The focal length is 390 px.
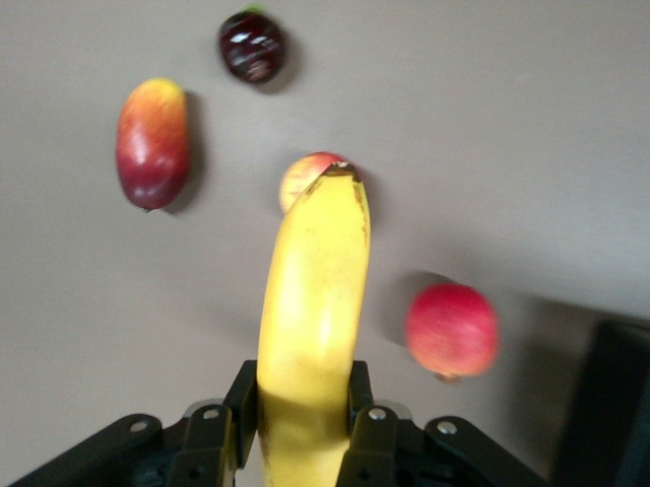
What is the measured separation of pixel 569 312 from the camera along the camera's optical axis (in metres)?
0.355

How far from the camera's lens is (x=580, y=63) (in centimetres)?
32.8

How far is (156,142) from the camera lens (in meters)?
0.348

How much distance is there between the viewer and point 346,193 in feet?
0.458

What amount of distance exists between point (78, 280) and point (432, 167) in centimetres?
39.9

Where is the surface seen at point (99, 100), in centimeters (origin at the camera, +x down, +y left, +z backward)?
(-15.3, 23.9, -40.7)

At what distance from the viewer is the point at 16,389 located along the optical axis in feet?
1.551

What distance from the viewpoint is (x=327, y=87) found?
14.42 inches

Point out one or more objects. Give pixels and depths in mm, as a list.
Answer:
- curved yellow banana [313,335]: 135 mm

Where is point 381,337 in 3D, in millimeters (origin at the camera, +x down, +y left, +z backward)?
(88, -52, -388)

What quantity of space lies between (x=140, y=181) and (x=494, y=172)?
31.8 cm

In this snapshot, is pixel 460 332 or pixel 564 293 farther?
pixel 564 293

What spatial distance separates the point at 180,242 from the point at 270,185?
116 mm

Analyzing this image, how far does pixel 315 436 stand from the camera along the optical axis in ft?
0.450

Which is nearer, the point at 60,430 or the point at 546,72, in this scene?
the point at 546,72

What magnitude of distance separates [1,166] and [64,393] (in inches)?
10.60

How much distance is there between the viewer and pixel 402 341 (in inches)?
15.16

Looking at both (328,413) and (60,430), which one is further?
(60,430)
